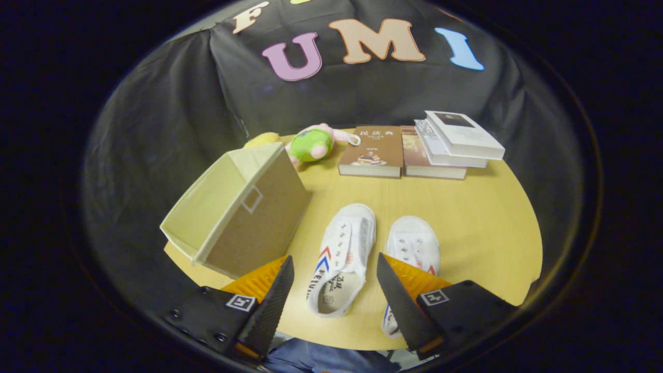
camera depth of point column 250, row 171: 385 millimeters
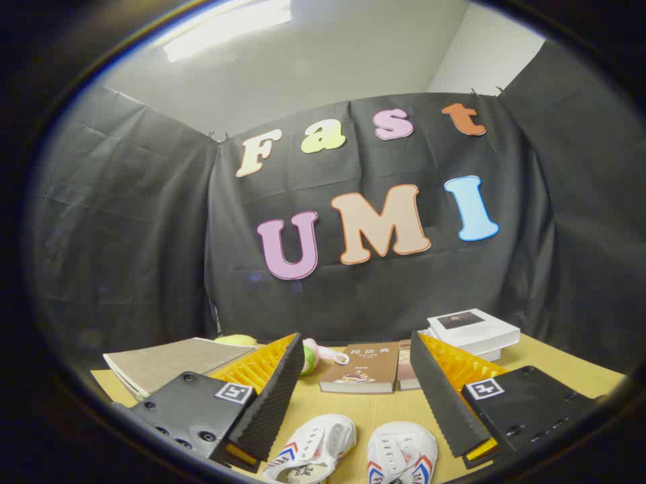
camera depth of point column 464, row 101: 862 millimeters
